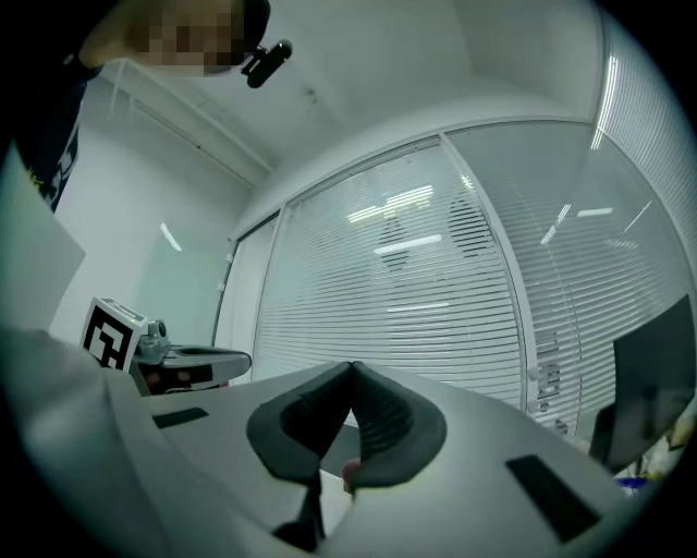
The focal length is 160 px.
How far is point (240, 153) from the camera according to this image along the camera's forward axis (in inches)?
73.68

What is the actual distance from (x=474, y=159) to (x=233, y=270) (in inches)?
91.89

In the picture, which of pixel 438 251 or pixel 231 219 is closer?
pixel 438 251

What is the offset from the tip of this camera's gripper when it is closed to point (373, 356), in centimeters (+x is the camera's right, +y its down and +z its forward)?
(9.0, 23.4, 46.2)

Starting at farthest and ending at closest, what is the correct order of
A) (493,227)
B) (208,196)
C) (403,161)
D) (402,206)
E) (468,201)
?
(208,196) > (403,161) > (402,206) > (468,201) > (493,227)

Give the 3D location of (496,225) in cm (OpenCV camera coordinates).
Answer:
(51.8, -19.1, 45.8)

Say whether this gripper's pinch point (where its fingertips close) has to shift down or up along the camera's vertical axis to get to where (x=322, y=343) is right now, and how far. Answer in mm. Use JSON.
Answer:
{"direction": "down", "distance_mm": 238}

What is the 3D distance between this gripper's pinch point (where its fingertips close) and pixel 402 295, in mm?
526

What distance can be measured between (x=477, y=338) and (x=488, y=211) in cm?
45.6

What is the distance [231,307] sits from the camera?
1.500 meters

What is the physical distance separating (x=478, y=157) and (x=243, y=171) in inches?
116.11

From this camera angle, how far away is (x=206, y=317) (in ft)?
4.961

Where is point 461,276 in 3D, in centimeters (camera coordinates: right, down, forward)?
(37.8, -0.8, 50.1)

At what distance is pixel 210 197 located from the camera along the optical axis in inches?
67.98

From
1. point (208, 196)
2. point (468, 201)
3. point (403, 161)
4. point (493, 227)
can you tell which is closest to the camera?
point (493, 227)

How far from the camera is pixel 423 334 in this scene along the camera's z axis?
0.508 meters

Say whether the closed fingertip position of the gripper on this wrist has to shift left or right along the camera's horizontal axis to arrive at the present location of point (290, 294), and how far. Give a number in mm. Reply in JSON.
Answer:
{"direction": "left", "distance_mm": 346}

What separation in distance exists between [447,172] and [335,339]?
94.2cm

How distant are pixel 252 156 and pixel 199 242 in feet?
4.820

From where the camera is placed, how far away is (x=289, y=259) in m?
1.062

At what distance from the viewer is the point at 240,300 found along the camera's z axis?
1440 mm

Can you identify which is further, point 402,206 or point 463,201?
point 402,206

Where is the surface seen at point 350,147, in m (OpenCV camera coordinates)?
(-0.002, -1.085, 1.155)

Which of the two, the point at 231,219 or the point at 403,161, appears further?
the point at 231,219

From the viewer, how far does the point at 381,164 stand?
92.2cm

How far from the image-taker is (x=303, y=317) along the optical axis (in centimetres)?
81.9

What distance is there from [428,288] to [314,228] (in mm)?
794
